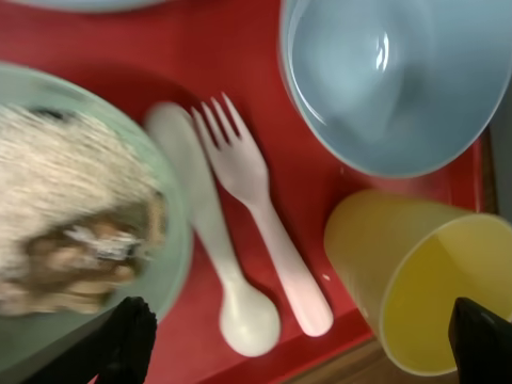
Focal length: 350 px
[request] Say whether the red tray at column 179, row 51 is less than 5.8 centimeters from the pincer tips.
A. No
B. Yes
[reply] A. No
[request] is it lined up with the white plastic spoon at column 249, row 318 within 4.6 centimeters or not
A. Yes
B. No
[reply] B. No
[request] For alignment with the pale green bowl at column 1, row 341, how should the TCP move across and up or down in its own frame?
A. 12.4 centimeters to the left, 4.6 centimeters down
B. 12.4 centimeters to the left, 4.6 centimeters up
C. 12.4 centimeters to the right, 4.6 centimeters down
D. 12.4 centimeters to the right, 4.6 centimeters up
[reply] A. 12.4 centimeters to the left, 4.6 centimeters down
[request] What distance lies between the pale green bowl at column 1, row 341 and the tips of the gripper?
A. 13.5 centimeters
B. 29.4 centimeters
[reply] A. 13.5 centimeters
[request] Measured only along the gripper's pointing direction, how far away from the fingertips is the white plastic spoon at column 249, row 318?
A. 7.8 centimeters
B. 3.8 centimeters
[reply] A. 7.8 centimeters
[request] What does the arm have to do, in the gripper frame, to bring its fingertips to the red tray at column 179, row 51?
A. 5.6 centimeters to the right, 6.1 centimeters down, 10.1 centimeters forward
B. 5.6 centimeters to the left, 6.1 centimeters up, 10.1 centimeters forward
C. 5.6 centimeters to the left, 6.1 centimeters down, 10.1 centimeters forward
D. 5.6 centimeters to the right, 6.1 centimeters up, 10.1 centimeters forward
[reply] B. 5.6 centimeters to the left, 6.1 centimeters up, 10.1 centimeters forward
